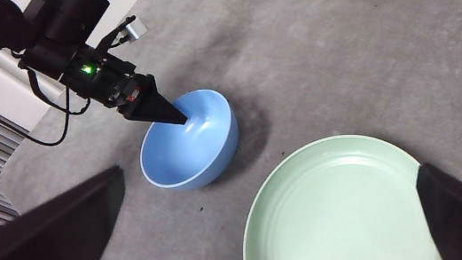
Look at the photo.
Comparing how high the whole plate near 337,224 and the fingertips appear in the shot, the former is lower.
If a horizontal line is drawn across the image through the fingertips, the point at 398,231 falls below it.
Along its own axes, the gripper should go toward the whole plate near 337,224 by 0.066m to the right and 0.206m down.
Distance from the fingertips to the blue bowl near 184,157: 0.434m.
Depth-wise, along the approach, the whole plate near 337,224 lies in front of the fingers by 0.217m.
